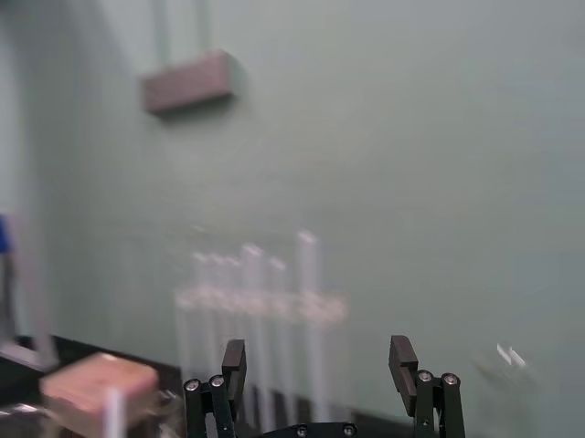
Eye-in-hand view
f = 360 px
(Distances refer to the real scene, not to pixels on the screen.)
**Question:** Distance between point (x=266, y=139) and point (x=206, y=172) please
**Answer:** 7.2 in

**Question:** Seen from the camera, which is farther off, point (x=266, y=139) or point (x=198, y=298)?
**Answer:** point (x=266, y=139)

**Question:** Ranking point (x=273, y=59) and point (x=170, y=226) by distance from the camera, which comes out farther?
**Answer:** point (x=170, y=226)

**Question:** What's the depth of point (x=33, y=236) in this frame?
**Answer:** 50.0 in

